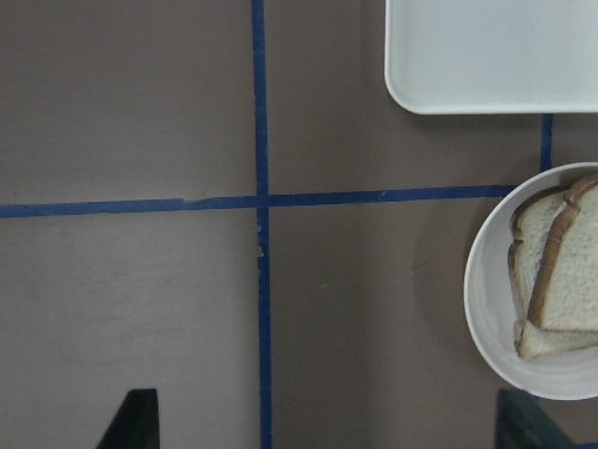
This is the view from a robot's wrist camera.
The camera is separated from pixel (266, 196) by 456 mm.
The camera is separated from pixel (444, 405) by 501 mm.
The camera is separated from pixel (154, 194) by 446 mm.
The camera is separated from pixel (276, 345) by 476 mm.
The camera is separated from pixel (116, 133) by 436 mm.
